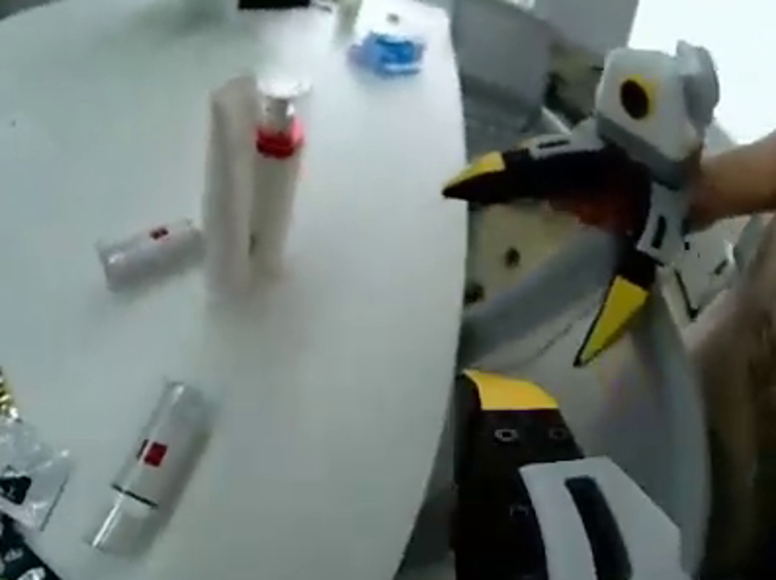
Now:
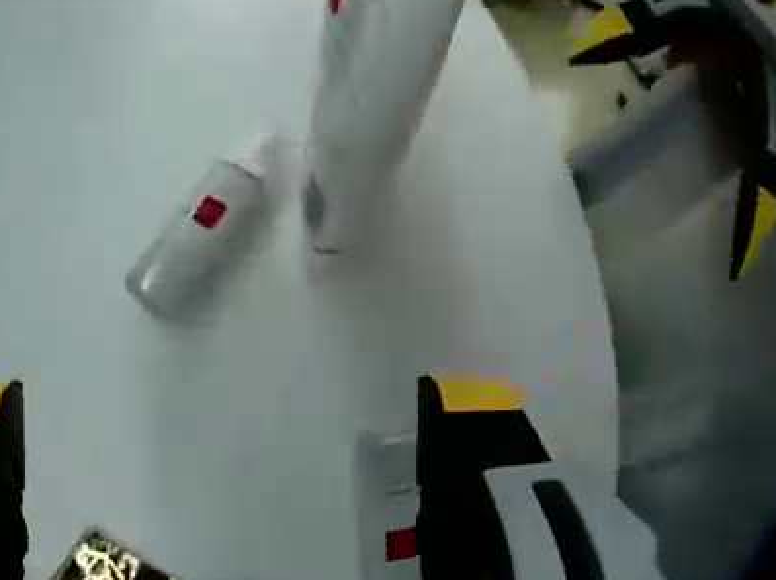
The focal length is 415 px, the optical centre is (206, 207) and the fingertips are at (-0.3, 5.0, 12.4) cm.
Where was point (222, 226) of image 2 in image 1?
[164, 245]
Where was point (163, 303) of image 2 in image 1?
[114, 273]
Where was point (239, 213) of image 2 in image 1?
[181, 245]
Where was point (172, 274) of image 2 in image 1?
[128, 262]
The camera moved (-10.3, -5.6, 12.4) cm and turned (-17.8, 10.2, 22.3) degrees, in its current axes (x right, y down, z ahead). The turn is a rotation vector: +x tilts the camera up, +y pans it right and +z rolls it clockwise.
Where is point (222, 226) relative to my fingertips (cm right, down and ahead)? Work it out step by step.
Match in image 1: (164, 245)
Lens distortion: small
With the camera's turn undone = (164, 245) rotated by (17.8, -10.2, -22.3) degrees = (80, 145)
Parallax in x = 80 - 222 = -142 px
Pixels from centre = 80 - 206 = -126 px
Depth = (focal length · move right - pixels from centre · move ahead) / parallax = (415 · (-10.3) - (-126) · 12.4) / (-142) = (-4274.5 - (-1562.4)) / (-142) = -2712.1 / (-142) = 19.1 cm
Right of the camera = (x - centre x) · depth / focal length = (222 - 206) · 19.1 / 415 = 0.7 cm
Down from the camera = (y - centre y) · depth / focal length = (226 - 207) · 19.1 / 415 = 0.9 cm
Offset = (right, down, depth) - fingertips = (0.7, 0.9, 19.1) - (-0.3, 5.0, 12.4) = (1.0, -4.1, 6.7) cm
Between the fingers? no
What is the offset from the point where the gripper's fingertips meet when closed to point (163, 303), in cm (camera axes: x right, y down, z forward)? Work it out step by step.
Match in image 1: (114, 273)
Lens distortion: small
With the camera's turn undone = (114, 273) rotated by (17.8, -10.2, -22.3) degrees = (44, 192)
Parallax in x = 44 - 163 = -119 px
Pixels from centre = 44 - 206 = -162 px
Depth = (focal length · move right - pixels from centre · move ahead) / parallax = (415 · (-10.3) - (-162) · 12.4) / (-119) = (-4274.5 - (-2008.8)) / (-119) = -2265.7 / (-119) = 19.0 cm
Right of the camera = (x - centre x) · depth / focal length = (163 - 206) · 19.0 / 415 = -2.0 cm
Down from the camera = (y - centre y) · depth / focal length = (303 - 207) · 19.0 / 415 = 4.4 cm
Offset = (right, down, depth) - fingertips = (-2.0, 4.4, 19.0) - (-0.3, 5.0, 12.4) = (-1.7, -0.6, 6.6) cm
Between the fingers? no
